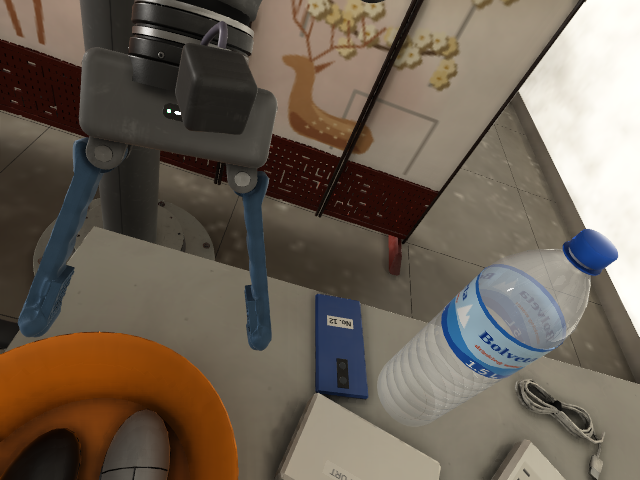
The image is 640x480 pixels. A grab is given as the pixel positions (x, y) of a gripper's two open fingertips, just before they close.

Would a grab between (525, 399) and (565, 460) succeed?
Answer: No

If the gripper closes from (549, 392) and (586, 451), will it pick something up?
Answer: Yes

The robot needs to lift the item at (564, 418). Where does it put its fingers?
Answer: [[569, 437], [571, 401]]

